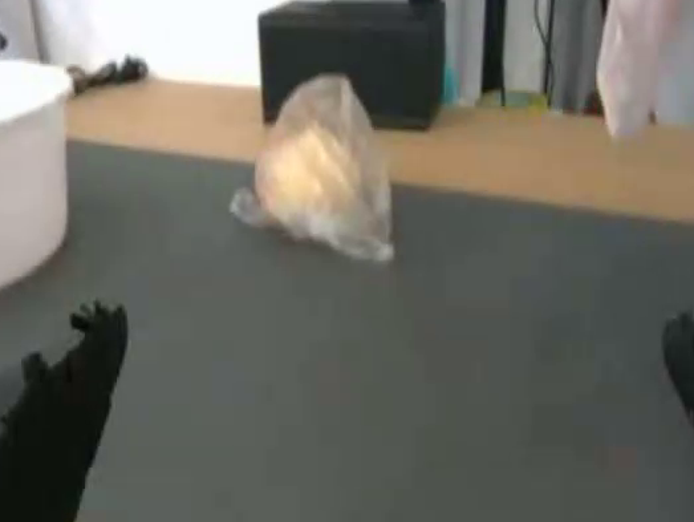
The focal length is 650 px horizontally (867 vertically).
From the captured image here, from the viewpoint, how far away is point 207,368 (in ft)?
1.25

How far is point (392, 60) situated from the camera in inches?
29.01

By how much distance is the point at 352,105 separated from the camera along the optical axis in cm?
50.4

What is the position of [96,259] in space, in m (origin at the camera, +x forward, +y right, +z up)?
(0.506, -0.197, 0.001)

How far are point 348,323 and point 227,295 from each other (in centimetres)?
9.3

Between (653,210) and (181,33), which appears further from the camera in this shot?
(181,33)

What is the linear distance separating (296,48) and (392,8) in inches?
4.58

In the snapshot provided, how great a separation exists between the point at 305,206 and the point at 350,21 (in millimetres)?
299

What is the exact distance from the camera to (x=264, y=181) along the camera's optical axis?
515 mm

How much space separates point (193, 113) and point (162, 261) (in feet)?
1.24

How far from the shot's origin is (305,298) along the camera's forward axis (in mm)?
442

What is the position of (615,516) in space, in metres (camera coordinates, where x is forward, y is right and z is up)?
(0.277, 0.117, -0.084)

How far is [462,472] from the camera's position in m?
0.30

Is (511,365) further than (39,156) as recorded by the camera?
No

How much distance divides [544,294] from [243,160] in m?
0.36

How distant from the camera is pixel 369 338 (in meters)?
0.40

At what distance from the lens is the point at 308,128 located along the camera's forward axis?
51.1 cm

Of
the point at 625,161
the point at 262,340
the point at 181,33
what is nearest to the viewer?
the point at 262,340

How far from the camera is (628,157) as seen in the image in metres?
0.64

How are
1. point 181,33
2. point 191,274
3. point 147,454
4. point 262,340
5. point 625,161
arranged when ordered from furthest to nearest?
point 181,33 > point 625,161 > point 191,274 > point 262,340 > point 147,454

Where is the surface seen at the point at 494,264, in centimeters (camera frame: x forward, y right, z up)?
(46.7, 10.6, -0.2)

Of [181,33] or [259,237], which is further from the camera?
[181,33]

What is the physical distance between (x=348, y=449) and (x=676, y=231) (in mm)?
318
